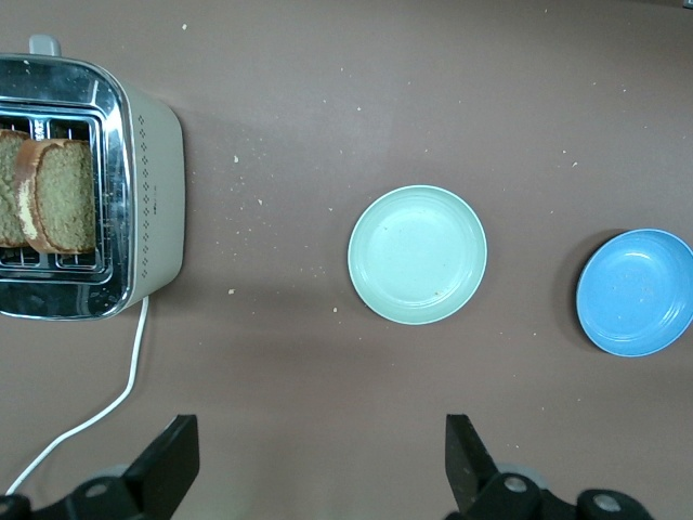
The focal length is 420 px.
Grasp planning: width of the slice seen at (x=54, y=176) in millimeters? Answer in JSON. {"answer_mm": 69}
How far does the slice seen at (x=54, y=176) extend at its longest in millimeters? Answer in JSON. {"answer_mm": 99}
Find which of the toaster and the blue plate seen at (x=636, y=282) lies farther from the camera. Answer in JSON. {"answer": "blue plate"}
